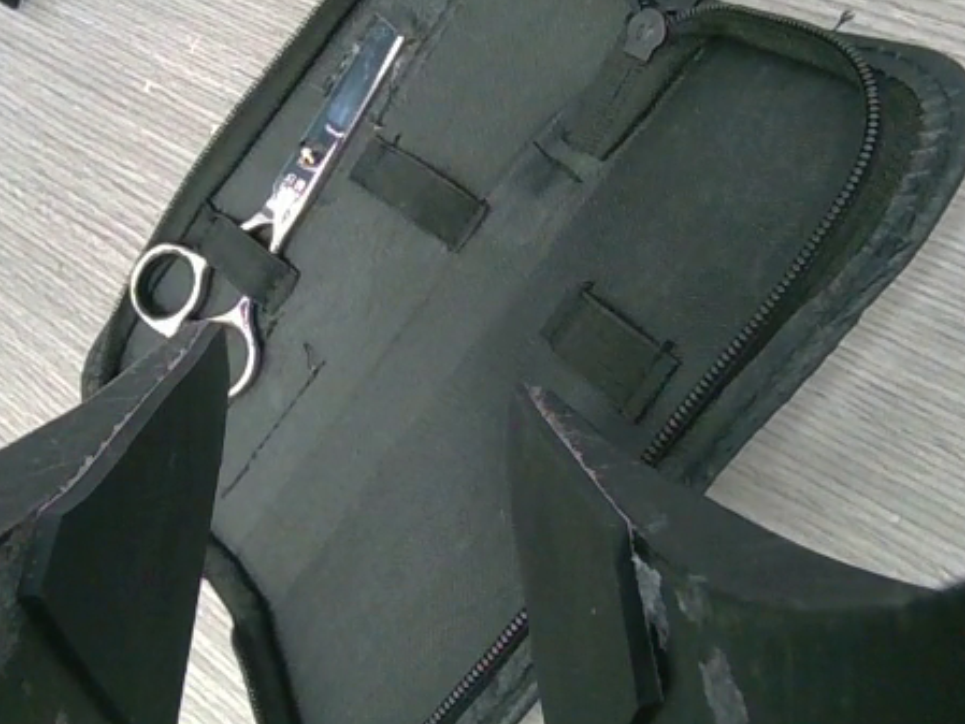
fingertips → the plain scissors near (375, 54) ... 15.8 centimetres
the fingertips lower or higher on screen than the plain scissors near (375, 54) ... lower
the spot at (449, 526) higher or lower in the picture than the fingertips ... lower
